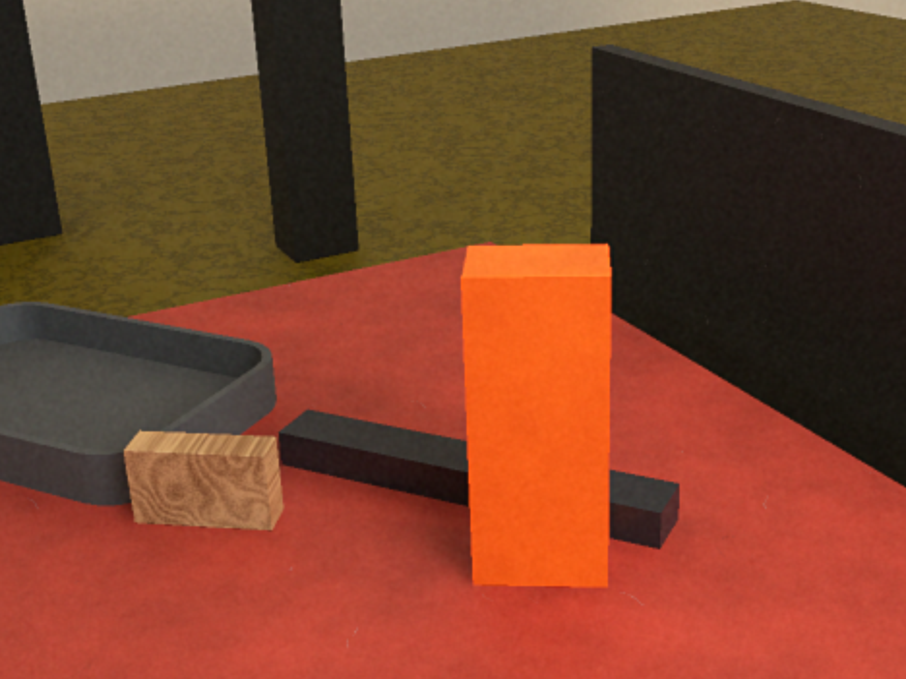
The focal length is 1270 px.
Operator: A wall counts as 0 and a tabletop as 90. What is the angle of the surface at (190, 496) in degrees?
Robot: about 0°
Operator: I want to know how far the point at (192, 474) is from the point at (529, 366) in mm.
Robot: about 213 millimetres
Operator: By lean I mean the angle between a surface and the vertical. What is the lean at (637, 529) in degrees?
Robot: about 0°
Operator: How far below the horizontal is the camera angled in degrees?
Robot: about 24°
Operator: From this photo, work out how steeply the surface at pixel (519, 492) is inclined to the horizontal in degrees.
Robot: about 90°
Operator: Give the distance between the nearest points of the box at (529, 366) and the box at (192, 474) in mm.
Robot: about 114 millimetres
